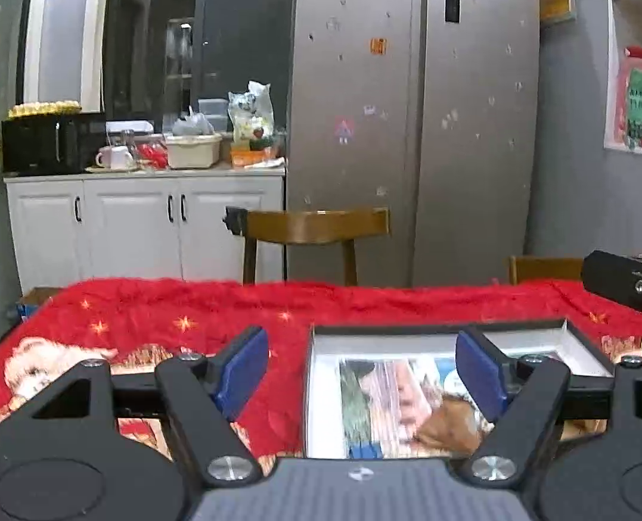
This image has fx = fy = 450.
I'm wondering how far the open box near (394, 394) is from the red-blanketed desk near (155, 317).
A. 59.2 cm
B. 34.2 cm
B. 34.2 cm
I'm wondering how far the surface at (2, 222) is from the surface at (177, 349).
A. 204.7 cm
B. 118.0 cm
A. 204.7 cm
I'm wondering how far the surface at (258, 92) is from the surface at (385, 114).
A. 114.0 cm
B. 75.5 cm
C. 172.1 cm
B. 75.5 cm
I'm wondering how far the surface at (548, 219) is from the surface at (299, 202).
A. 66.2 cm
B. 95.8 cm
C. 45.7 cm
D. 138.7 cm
B. 95.8 cm
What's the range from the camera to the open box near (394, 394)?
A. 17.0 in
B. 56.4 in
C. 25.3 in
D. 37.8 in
A. 17.0 in
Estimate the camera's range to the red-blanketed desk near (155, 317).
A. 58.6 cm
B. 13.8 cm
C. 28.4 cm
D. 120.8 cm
A. 58.6 cm
